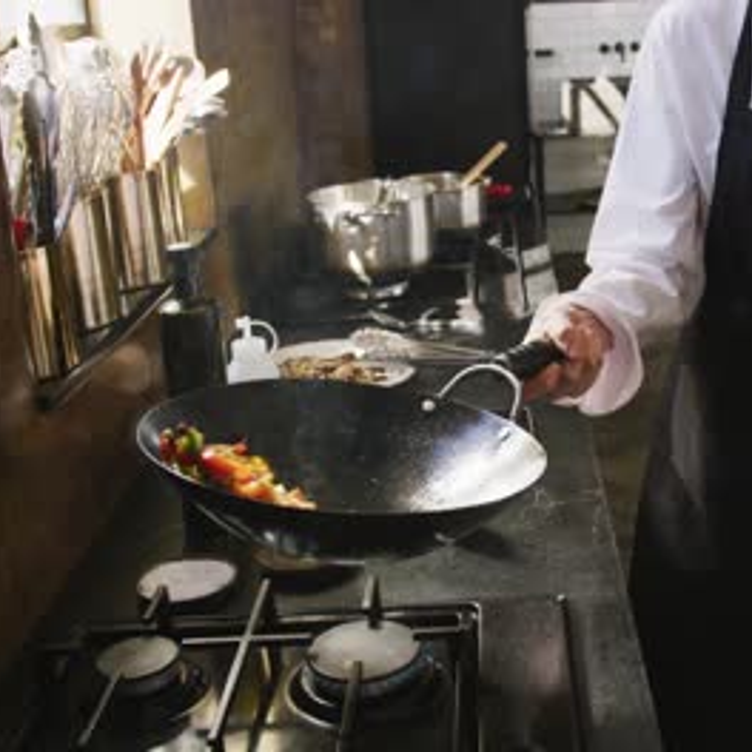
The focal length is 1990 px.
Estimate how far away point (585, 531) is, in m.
1.968
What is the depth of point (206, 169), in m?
2.594
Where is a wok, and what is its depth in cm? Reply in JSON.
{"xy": [363, 460], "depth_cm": 183.4}
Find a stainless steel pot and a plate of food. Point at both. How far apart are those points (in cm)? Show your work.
Stainless steel pot: at (92, 260), depth ≈ 205.5 cm
Plate of food: at (340, 366), depth ≈ 241.6 cm
Offset across the image ≈ 25.0 cm
Depth offset = 241.6 − 205.5 = 36.1 cm
Total distance = √(offset across the image² + depth offset²) = √(25.0² + 36.1²) = 43.9 cm
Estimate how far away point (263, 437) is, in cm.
184.0
